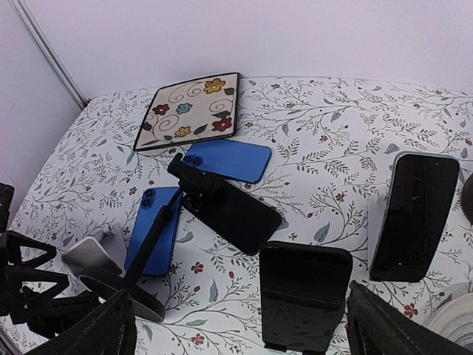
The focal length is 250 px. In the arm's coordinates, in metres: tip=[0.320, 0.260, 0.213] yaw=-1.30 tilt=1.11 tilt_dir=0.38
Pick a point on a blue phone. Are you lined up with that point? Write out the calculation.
Blue phone: pixel (237, 160)
Where the gripper would land if lowered vertically: (275, 325)
Error right in the image: about -0.045 m
Error up in the image: about 0.250 m
Image right, in the arm's axes = (cos(yaw), sin(yaw)) = (cos(-1.30), sin(-1.30)) = (0.267, -0.964)
Image up, in the arm's axes = (-sin(yaw), cos(yaw)) = (0.964, 0.267)
Move = error right * image right + error up * image up = -0.045 * (0.267, -0.964) + 0.250 * (0.964, 0.267) = (0.229, 0.110) m
Goal = tip + move = (0.320, 0.260) + (0.229, 0.110) = (0.549, 0.370) m
Length of the move = sqrt(0.229^2 + 0.110^2) = 0.254 m
Lined up (within 0.02 m)? 0.254 >= 0.02, so no
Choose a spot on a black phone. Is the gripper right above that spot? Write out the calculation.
Black phone: pixel (244, 221)
Where the gripper would land if lowered vertically: (275, 325)
Error right in the image: about -0.037 m
Error up in the image: about 0.142 m
Image right, in the arm's axes = (cos(yaw), sin(yaw)) = (cos(-1.30), sin(-1.30)) = (0.267, -0.964)
Image up, in the arm's axes = (-sin(yaw), cos(yaw)) = (0.964, 0.267)
Move = error right * image right + error up * image up = -0.037 * (0.267, -0.964) + 0.142 * (0.964, 0.267) = (0.127, 0.074) m
Goal = tip + move = (0.320, 0.260) + (0.127, 0.074) = (0.447, 0.334) m
Length of the move = sqrt(0.127^2 + 0.074^2) = 0.147 m
Lined up (within 0.02 m)? 0.147 >= 0.02, so no
